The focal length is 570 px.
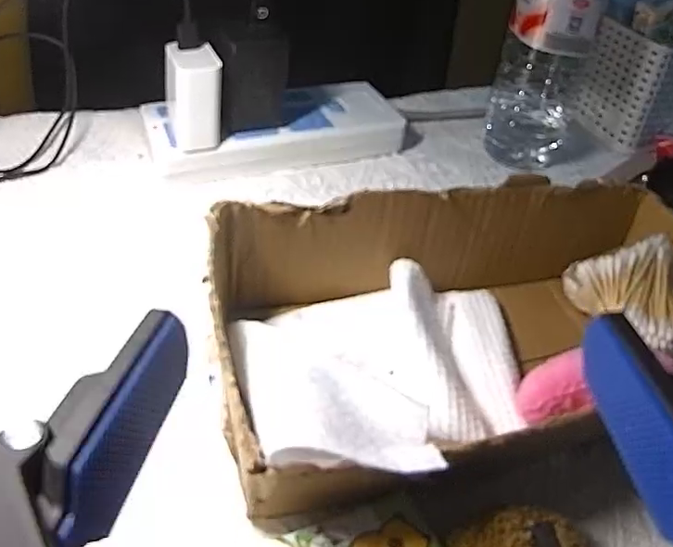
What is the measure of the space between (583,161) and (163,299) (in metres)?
0.369

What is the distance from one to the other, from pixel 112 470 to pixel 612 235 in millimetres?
327

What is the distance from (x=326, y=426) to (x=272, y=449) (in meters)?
0.019

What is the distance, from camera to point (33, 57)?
1.645 feet

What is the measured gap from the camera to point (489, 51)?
3.301 ft

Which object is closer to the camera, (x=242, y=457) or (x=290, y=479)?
(x=290, y=479)

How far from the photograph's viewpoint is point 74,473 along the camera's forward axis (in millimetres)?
74

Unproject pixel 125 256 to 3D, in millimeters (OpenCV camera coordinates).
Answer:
(-118, -6, 304)

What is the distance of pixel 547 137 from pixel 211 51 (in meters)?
0.264

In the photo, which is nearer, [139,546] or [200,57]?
[139,546]

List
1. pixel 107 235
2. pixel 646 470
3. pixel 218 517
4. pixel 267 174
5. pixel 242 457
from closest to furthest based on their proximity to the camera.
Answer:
1. pixel 646 470
2. pixel 242 457
3. pixel 218 517
4. pixel 107 235
5. pixel 267 174

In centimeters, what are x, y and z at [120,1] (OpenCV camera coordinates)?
(-29.9, -35.2, 66.1)

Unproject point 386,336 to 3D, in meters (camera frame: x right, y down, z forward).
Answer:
(0.023, 0.030, 0.269)

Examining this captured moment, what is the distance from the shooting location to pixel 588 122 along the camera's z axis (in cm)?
50.4

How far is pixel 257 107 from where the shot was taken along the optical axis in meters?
0.359

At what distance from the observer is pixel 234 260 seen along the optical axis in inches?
10.46

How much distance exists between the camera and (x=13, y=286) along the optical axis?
0.272 metres

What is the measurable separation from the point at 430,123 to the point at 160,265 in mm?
274

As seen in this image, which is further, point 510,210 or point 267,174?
point 267,174

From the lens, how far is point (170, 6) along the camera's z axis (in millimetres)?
709

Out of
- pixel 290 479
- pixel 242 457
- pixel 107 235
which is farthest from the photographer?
pixel 107 235

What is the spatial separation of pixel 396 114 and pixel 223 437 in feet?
0.925

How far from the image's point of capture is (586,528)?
22.3 cm
